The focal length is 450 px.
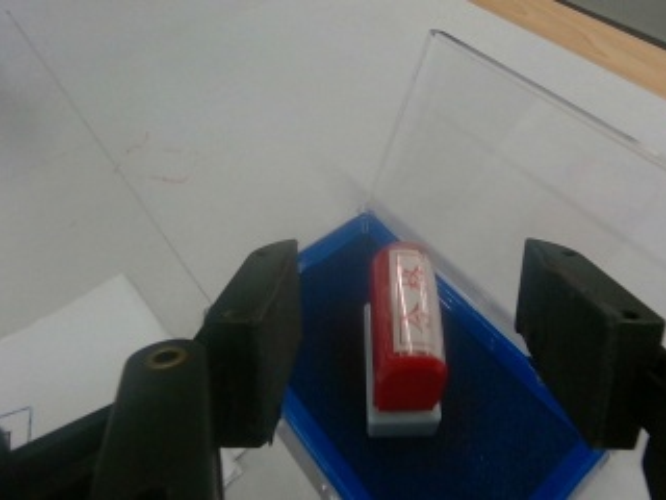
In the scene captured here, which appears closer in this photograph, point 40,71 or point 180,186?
point 180,186

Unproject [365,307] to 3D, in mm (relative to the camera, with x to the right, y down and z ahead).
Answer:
(13, 23, 181)

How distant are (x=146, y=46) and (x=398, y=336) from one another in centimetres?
30.9

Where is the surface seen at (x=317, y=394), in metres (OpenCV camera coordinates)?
(-0.005, 0.051, 0.162)

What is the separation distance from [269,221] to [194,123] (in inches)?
3.76

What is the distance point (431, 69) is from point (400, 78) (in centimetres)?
14.0

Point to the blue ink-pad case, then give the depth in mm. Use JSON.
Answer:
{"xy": [513, 438], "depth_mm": 148}

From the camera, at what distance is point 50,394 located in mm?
184

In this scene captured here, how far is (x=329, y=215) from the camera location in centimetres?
23.3

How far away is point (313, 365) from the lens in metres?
0.17

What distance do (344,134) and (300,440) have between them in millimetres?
177

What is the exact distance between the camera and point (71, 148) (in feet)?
0.90

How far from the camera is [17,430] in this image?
0.18 metres

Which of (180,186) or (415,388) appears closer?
(415,388)

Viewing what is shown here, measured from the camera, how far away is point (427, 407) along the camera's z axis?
5.57 inches

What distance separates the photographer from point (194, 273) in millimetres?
216

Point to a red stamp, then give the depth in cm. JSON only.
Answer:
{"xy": [404, 321], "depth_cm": 13.3}

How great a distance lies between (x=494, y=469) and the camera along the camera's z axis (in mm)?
143
